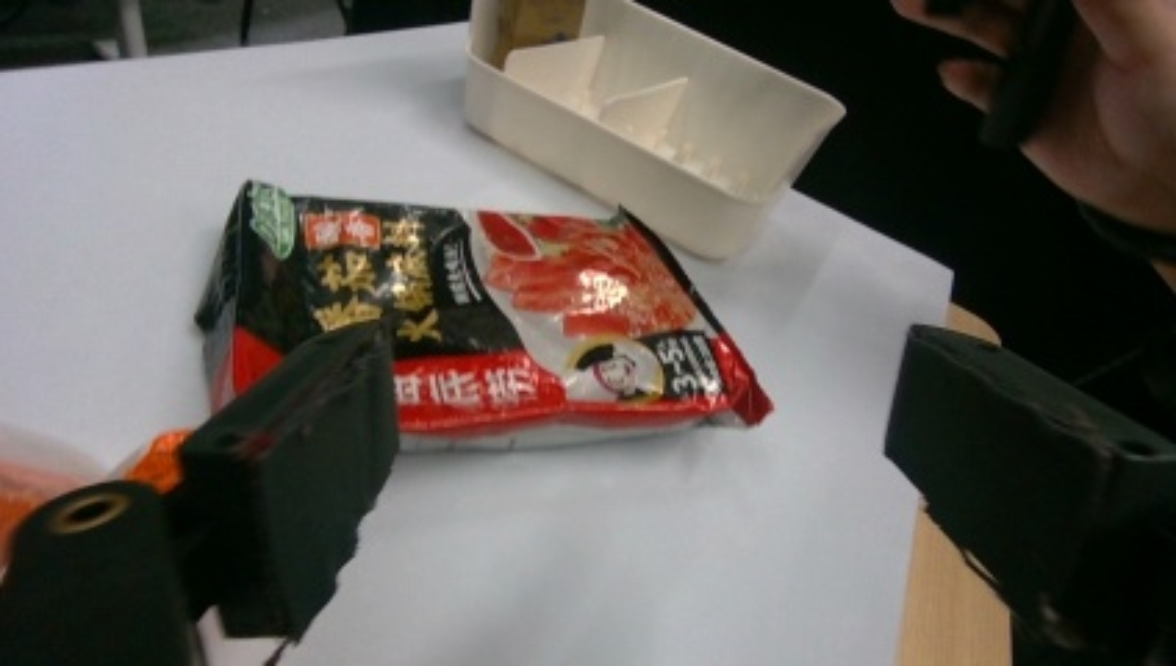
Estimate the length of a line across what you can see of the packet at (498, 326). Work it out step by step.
Real span: about 21.3 cm
Edge pixels: (201, 304), (735, 345)
Span in the image = sqrt((735 - 201)^2 + (345 - 304)^2) = 536 px
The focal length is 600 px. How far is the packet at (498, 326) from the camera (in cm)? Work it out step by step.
Distance from the camera = focal length * real span / span in the image = 600 * 21.3 / 536 = 23.8 cm
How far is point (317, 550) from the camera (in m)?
0.067
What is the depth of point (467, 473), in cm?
21.9
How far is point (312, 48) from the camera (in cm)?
44.9
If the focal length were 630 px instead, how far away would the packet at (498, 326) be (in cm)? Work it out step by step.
Distance from the camera = focal length * real span / span in the image = 630 * 21.3 / 536 = 25.0 cm
